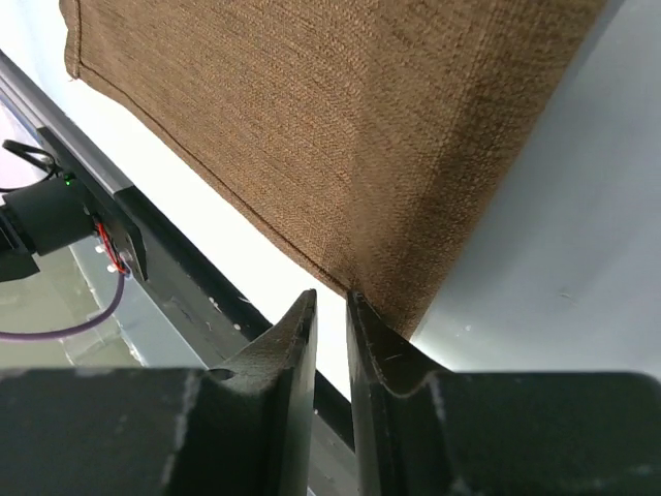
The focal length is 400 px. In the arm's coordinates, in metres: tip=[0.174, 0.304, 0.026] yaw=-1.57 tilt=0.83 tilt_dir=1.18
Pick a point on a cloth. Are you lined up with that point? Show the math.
Cloth: pixel (362, 126)
Spot straight below the gripper: (339, 284)
Offset right in the image ≈ 0.007 m
Offset up in the image ≈ 0.061 m
Image right, in the arm's axes = (cos(yaw), sin(yaw)) = (cos(-1.57), sin(-1.57)) = (0.001, -1.000)
Image up, in the arm's axes = (-sin(yaw), cos(yaw)) = (1.000, 0.001)
Move = offset right × image right + offset up × image up = 0.007 × (0.001, -1.000) + 0.061 × (1.000, 0.001) = (0.061, -0.007) m
Target = tip + move = (0.174, 0.304) + (0.061, -0.007) = (0.235, 0.297) m
Length of the move = √(0.061² + (-0.007)²) = 0.061 m
Lined up (within 0.02 m)? 0.061 ≥ 0.02, so no
